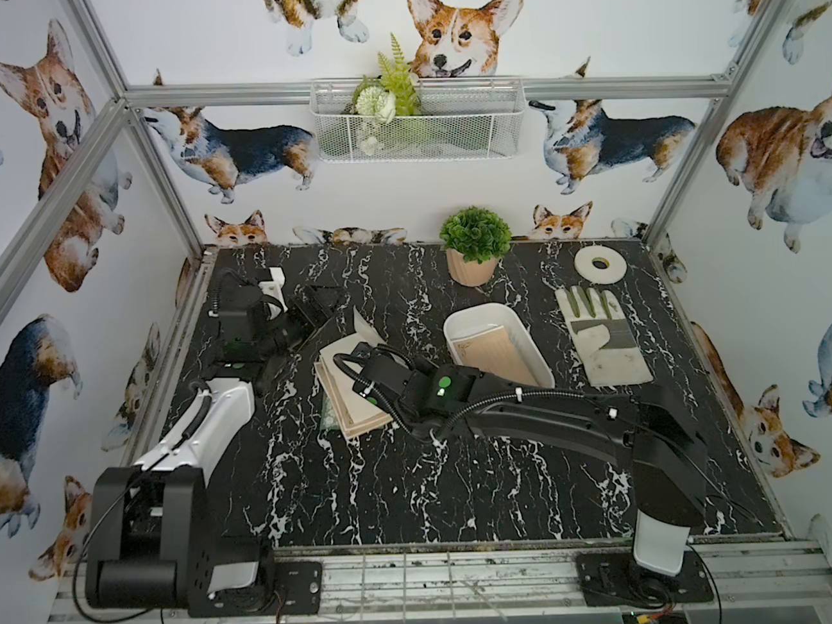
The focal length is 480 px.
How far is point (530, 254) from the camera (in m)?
1.23
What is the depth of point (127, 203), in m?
0.95
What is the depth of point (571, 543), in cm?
80.9
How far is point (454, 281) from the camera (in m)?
1.15
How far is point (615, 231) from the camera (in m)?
1.27
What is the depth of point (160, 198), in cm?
109.8
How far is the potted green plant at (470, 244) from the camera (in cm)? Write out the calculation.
Actual span: about 15.1 cm
Edges: (439, 229), (501, 260)
Span in pixels = sqrt((501 - 439)^2 + (260 - 229)^2) = 69 px
Depth = focal length * actual span / span in pixels = 480 * 15.1 / 69 = 105.0 cm
